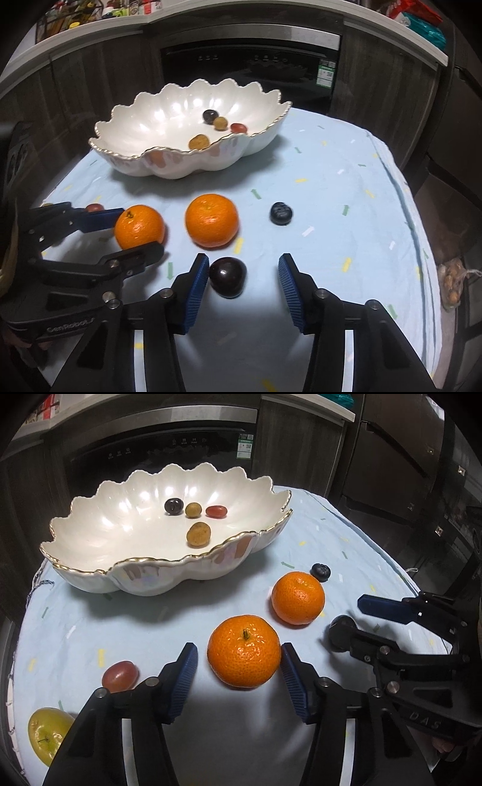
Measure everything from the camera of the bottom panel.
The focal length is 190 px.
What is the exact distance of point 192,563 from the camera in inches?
4.08

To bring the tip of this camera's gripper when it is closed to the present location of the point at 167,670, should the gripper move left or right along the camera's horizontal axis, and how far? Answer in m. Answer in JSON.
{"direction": "left", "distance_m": 0.037}

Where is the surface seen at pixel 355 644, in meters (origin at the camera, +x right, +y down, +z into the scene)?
(0.076, 0.029, 0.099)

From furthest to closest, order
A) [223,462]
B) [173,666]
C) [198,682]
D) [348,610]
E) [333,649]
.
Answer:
[223,462] → [348,610] → [333,649] → [198,682] → [173,666]

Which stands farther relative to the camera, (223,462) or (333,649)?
(223,462)

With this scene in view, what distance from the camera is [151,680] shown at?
0.075 metres

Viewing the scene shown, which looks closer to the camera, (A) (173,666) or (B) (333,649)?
(A) (173,666)

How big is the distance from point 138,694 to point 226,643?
2.12 inches

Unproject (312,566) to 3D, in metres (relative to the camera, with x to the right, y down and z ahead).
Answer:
(0.081, -0.036, 0.185)

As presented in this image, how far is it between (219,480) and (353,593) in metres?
0.256

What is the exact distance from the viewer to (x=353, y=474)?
0.438 m

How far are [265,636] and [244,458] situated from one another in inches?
21.52

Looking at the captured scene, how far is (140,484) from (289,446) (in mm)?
465

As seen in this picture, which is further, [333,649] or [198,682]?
[333,649]

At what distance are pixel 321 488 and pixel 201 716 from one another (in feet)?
2.468

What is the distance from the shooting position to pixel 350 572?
19.9 cm

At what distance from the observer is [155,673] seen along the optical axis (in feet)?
0.365

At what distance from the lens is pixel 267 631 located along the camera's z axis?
106 millimetres

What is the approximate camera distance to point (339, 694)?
2.51 inches

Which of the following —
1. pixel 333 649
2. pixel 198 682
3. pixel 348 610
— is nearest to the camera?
pixel 198 682

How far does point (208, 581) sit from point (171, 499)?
155 mm

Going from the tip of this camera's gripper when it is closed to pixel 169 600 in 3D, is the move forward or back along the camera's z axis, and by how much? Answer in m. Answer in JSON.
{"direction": "forward", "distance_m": 0.021}

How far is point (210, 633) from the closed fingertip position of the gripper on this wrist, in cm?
2.4

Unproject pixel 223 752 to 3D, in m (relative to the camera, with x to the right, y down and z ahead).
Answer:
(-0.009, 0.093, 0.083)

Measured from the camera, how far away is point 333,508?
0.330m

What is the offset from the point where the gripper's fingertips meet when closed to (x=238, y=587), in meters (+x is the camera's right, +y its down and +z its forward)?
(0.000, -0.046, 0.038)

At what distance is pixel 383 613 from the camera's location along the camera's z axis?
0.123 m
